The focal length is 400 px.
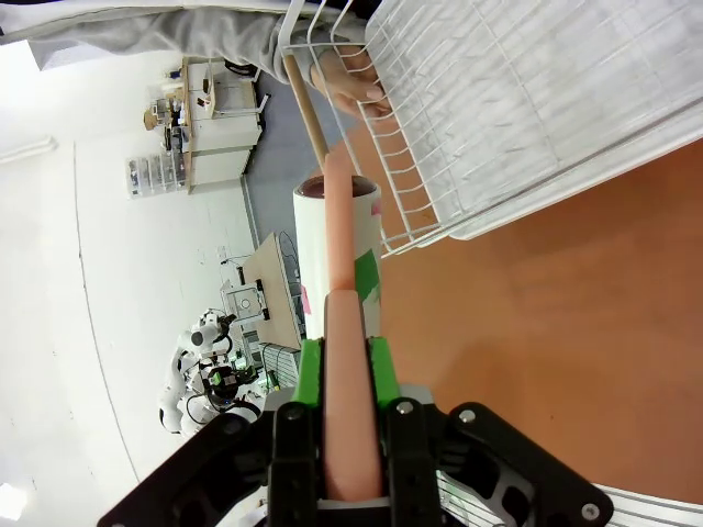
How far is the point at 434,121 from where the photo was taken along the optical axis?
519 mm

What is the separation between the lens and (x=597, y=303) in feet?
1.153

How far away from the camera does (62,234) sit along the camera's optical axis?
4597mm

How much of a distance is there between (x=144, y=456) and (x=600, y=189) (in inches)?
246.69

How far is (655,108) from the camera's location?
247 millimetres

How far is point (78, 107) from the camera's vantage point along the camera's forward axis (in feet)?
13.858

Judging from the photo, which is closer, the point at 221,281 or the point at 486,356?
the point at 486,356

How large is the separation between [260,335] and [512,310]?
8.270 feet

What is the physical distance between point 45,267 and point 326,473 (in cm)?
614.5

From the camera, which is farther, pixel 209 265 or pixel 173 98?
pixel 209 265

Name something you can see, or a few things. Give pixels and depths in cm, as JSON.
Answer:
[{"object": "rack", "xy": [494, 122], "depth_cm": 42.5}, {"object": "handle", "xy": [342, 276], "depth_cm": 17.3}]

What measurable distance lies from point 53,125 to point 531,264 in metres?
6.275

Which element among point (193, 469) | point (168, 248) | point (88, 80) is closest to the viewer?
point (193, 469)

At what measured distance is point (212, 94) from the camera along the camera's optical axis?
4.367m

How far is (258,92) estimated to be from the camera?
4.764 meters

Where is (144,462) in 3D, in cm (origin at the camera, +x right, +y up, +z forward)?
(-307.7, -285.0, 483.3)

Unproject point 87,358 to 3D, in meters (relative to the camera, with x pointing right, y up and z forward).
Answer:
(-3.734, -1.241, 4.631)

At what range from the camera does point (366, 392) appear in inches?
4.82
